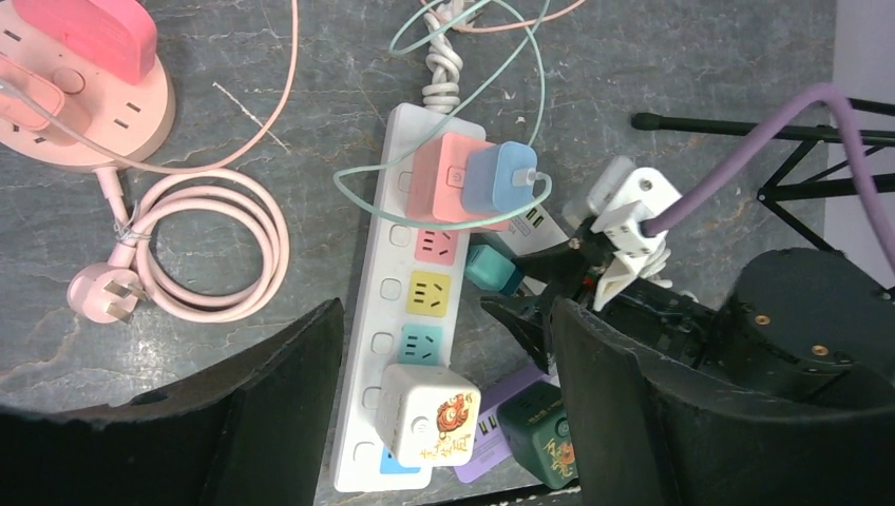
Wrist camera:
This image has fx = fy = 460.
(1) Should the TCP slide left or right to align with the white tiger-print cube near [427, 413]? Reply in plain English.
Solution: To grasp the white tiger-print cube near [427, 413], the jaws have to slide left.
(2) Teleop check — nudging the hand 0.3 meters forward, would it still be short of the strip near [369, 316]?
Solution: no
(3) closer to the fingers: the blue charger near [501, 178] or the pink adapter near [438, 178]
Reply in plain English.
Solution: Measured against the blue charger near [501, 178] and the pink adapter near [438, 178], the gripper tips sit closer to the blue charger.
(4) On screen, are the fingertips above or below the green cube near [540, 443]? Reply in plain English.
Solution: In the 2D image, the fingertips are above the green cube near [540, 443].
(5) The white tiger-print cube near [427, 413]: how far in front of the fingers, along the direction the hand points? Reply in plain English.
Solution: The approach depth from the fingertips to the white tiger-print cube near [427, 413] is about 0.030 meters.
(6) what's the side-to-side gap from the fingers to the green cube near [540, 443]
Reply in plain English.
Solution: Lining my fingers up with the green cube near [540, 443] takes a sideways move of 0.066 meters to the right.
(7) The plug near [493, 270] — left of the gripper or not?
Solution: no
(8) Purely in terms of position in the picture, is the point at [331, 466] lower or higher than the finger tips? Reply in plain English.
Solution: In the picture, the point at [331, 466] appears lower than the finger tips.
